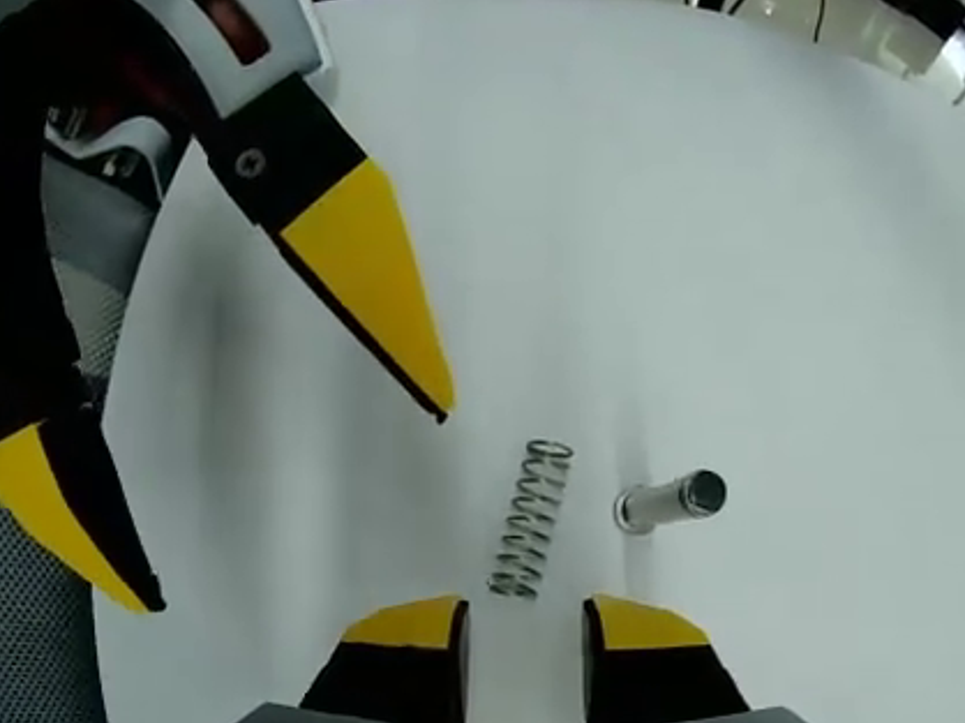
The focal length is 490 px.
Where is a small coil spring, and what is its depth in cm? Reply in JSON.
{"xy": [522, 557], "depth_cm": 15.5}
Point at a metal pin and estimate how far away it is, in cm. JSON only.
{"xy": [698, 495], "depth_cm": 10.5}
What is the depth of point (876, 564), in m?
0.15
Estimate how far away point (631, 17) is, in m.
0.27
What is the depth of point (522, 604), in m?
0.15
